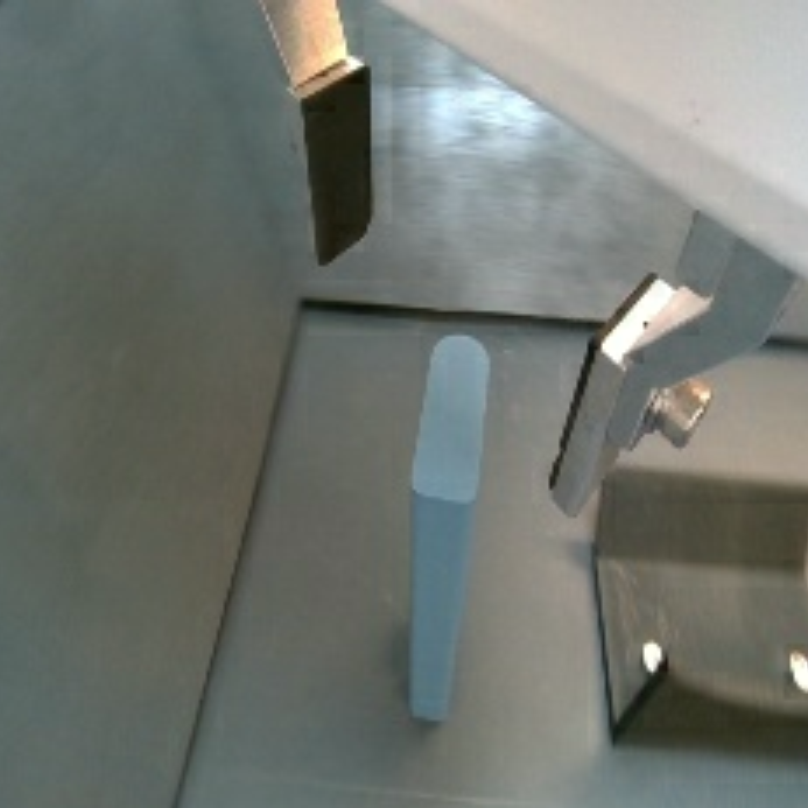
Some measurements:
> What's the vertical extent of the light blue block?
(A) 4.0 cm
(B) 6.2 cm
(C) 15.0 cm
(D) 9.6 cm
C
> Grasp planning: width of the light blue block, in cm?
1.7 cm
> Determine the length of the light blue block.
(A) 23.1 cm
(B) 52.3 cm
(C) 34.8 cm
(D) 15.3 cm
D
